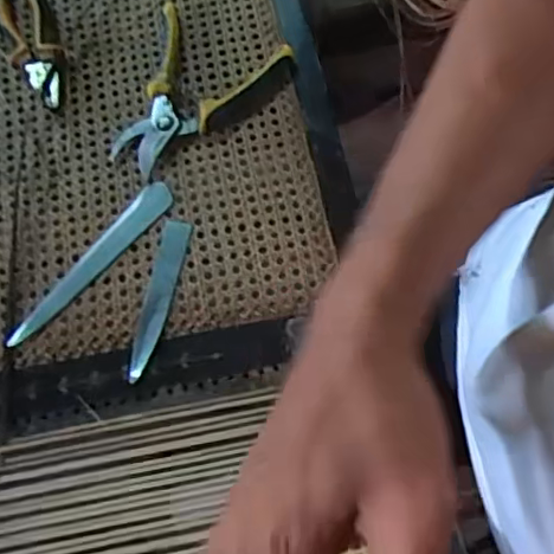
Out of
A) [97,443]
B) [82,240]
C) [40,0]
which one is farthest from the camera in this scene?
[40,0]

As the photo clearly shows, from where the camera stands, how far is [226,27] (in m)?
0.663

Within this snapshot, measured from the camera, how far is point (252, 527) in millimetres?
254

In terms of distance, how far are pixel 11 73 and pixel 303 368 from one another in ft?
1.750

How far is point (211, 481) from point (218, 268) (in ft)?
0.574

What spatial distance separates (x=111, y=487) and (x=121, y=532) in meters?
0.035

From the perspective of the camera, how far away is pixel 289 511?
246 mm

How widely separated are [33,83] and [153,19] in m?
0.135

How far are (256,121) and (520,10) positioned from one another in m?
0.359

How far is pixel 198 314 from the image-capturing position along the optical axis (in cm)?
58.1

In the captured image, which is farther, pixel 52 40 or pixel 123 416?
pixel 52 40

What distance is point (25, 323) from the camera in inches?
23.08

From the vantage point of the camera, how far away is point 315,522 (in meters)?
0.243

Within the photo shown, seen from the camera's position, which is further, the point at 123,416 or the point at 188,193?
the point at 188,193

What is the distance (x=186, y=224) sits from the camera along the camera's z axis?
0.605m

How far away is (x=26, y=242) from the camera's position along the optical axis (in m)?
0.609

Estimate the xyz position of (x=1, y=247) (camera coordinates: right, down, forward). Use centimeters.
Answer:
(-24.3, -2.7, 61.0)

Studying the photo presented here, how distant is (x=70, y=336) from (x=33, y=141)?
7.68 inches

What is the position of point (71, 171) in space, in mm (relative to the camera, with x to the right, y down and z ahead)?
(-190, -99, 630)

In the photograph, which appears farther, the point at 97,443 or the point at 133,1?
the point at 133,1

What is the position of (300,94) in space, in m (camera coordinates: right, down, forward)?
(0.022, -0.176, 0.634)

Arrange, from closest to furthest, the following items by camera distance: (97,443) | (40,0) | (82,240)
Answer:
1. (97,443)
2. (82,240)
3. (40,0)

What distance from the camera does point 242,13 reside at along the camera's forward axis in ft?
2.189
